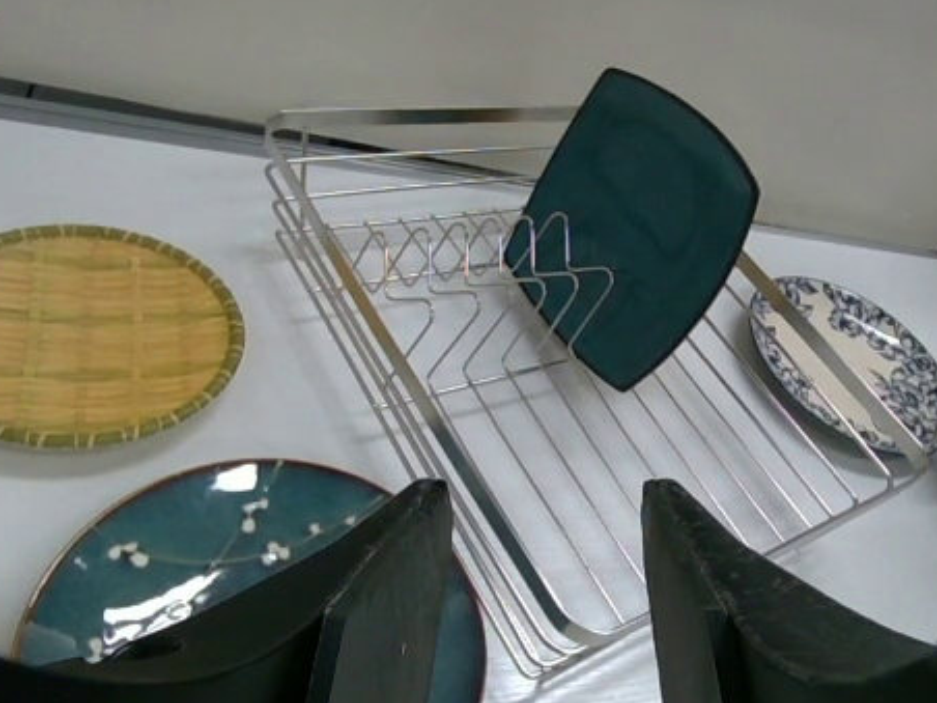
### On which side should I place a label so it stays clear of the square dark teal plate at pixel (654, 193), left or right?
left

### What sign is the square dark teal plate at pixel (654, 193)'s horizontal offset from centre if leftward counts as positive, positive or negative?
negative

